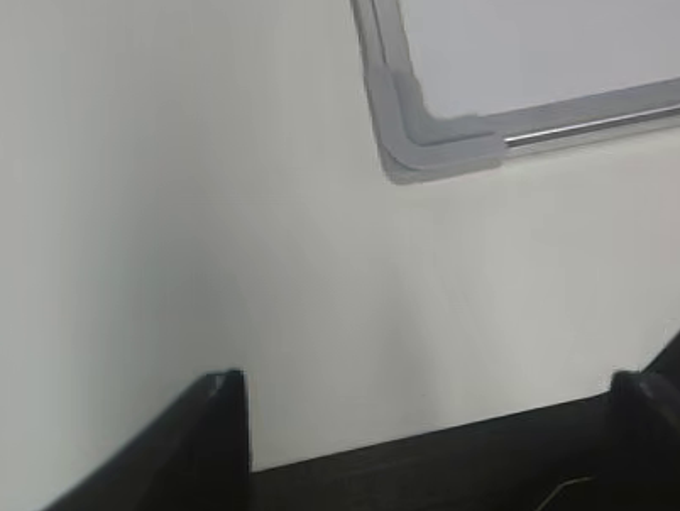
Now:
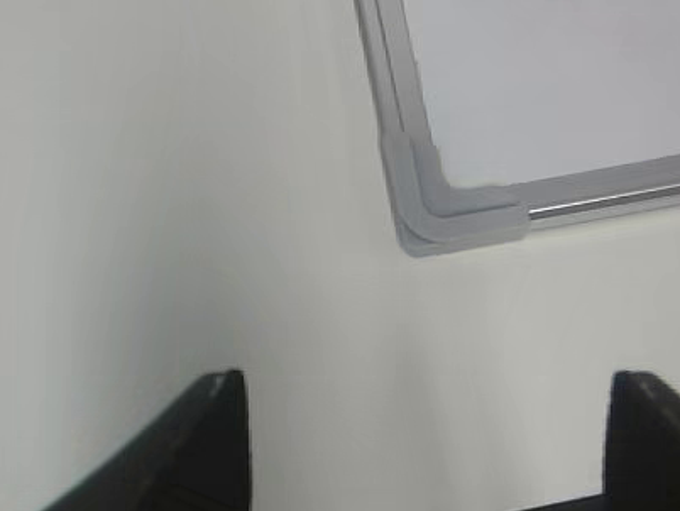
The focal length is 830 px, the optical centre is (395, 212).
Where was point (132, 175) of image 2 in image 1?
[126, 110]
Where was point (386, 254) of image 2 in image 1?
[372, 183]
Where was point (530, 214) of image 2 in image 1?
[508, 141]
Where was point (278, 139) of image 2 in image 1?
[266, 74]
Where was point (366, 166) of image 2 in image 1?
[351, 99]
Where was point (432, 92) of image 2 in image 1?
[414, 26]
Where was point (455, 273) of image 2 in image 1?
[438, 199]
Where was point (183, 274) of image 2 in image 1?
[179, 205]
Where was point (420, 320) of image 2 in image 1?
[405, 244]
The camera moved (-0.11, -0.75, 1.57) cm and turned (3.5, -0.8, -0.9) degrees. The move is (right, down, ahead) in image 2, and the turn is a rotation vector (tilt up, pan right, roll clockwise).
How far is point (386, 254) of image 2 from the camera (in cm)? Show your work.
In image 1: (372, 183)
Lens distortion: small
With the camera's turn undone = (372, 183) rotated by (-3.5, 0.8, 0.9) degrees = (384, 233)
Parallax in y = 233 − 254 = -21 px
Pixels from centre = 233 − 212 = 21 px
Depth = (focal length × move down − pixels from centre × move ahead) / parallax = (830 × (-0.75) − 21 × 1.57) / (-21) = (-622.5 − 32.97) / (-21) = -655.47 / (-21) = 31.2 cm
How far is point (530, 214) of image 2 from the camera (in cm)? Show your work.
In image 1: (508, 141)
Lens distortion: small
With the camera's turn undone = (508, 141) rotated by (-3.5, 0.8, 0.9) degrees = (520, 194)
Parallax in y = 194 − 214 = -20 px
Pixels from centre = 194 − 212 = -18 px
Depth = (focal length × move down − pixels from centre × move ahead) / parallax = (830 × (-0.75) − (-18) × 1.57) / (-20) = (-622.5 − (-28.26)) / (-20) = -594.24 / (-20) = 29.7 cm
